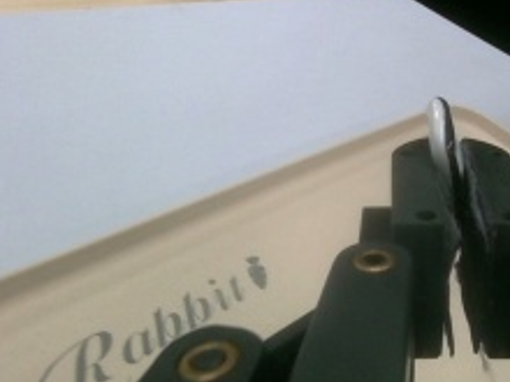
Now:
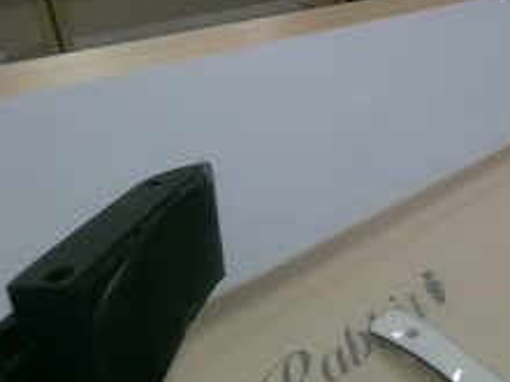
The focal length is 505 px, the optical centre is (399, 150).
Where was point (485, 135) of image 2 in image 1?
[337, 127]
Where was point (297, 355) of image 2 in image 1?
[98, 336]
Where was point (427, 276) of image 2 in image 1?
[252, 261]
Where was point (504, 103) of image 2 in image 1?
[361, 97]
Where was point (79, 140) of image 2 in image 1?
out of view
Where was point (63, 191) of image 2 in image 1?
out of view
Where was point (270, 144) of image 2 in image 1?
[104, 117]
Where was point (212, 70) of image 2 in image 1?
[47, 29]
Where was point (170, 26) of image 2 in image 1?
out of view
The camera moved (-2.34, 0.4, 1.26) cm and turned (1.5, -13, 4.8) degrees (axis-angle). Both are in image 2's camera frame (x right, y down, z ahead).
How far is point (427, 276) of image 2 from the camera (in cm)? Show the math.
Match in image 1: (252, 261)
Lens distortion: small
Corrected for the turn = (252, 261) rotated by (-1.5, 13, -4.8) degrees = (380, 278)
Shift in x = 380 - 427 = -47 px
Pixels from centre = 380 - 399 = -19 px
Depth = (focal length × move right - pixels from centre × move ahead) / shift = (505 × (-2.34) - (-19) × 1.26) / (-47) = (-1181.7 - (-23.94)) / (-47) = -1157.76 / (-47) = 24.6 cm
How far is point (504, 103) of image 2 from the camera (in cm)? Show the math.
Match in image 1: (361, 97)
Lens distortion: small
Corrected for the turn = (361, 97) rotated by (-1.5, 13, -4.8) degrees = (472, 109)
Shift in x = 472 - 504 = -32 px
Pixels from centre = 472 - 399 = 73 px
Depth = (focal length × move right - pixels from centre × move ahead) / shift = (505 × (-2.34) - 73 × 1.26) / (-32) = (-1181.7 - 91.98) / (-32) = -1273.68 / (-32) = 39.8 cm
